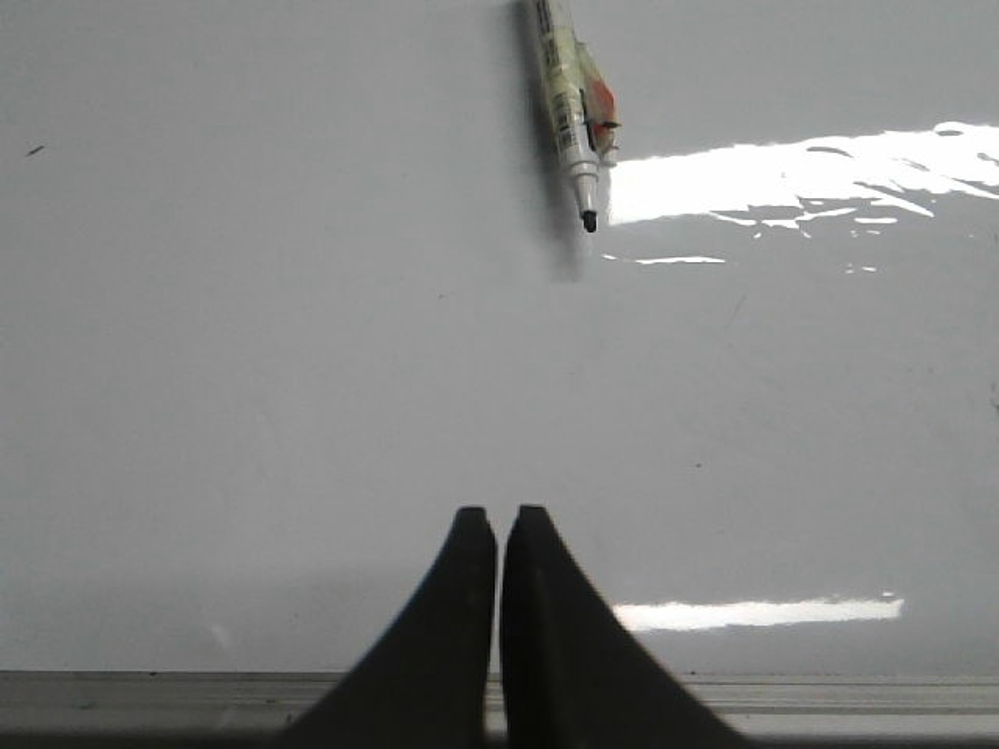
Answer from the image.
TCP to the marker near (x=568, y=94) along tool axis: 21.5 cm
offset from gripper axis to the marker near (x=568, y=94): Right by 3.0 cm / up by 5.7 cm
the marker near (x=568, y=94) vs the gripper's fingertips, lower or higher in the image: Higher
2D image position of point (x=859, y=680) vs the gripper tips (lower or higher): Lower
